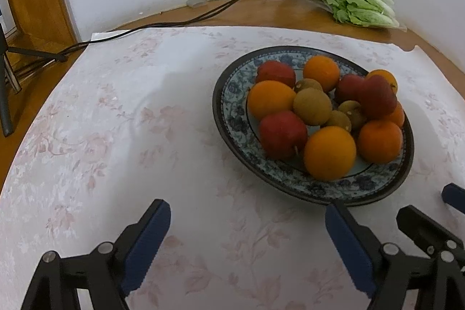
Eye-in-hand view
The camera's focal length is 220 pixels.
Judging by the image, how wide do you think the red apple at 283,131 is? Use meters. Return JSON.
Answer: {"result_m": 0.030}
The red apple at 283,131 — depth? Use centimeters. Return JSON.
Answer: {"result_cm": 13.2}
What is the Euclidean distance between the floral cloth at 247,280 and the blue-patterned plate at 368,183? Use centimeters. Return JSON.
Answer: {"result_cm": 10.3}
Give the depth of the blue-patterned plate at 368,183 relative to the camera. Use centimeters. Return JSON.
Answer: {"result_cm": 13.6}
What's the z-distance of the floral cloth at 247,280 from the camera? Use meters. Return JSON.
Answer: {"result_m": 0.106}
